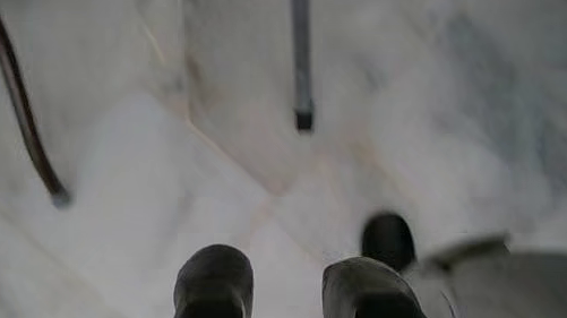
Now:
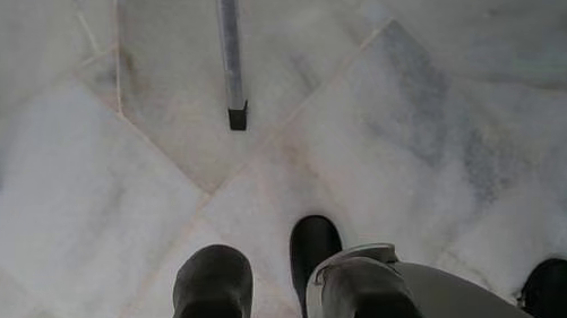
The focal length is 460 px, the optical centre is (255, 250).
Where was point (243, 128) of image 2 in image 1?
[310, 129]
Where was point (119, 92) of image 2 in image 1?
[187, 101]
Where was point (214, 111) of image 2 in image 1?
[280, 114]
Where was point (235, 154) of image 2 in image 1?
[302, 155]
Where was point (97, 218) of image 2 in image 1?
[168, 224]
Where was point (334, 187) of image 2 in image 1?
[403, 184]
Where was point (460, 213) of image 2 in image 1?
[534, 205]
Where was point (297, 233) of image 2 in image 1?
[366, 231]
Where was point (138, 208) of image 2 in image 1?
[208, 213]
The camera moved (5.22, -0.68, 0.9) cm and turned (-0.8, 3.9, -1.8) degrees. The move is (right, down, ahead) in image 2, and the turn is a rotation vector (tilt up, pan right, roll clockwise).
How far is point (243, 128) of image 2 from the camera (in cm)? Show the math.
Match in image 1: (310, 129)
Lens distortion: small
Without the rotation = (310, 129) rotated by (0.8, -3.9, 1.8) degrees = (282, 124)
Parallax in x = 282 − 243 = 39 px
Pixels from centre = 282 − 255 = 27 px
Depth = (focal length × move right − pixels from centre × move ahead) ÷ parallax = (460 × 5.22 − 27 × 0.9) ÷ 39 = (2401.2 − 24.3) ÷ 39 = 2376.9 ÷ 39 = 60.9 cm
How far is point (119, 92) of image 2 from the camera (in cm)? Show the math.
Match in image 1: (187, 101)
Lens distortion: small
Without the rotation = (187, 101) rotated by (0.8, -3.9, 1.8) degrees = (159, 89)
Parallax in x = 159 − 119 = 40 px
Pixels from centre = 159 − 255 = -96 px
Depth = (focal length × move right − pixels from centre × move ahead) ÷ parallax = (460 × 5.22 − (-96) × 0.9) ÷ 40 = (2401.2 − (-86.4)) ÷ 40 = 2487.6 ÷ 40 = 62.2 cm
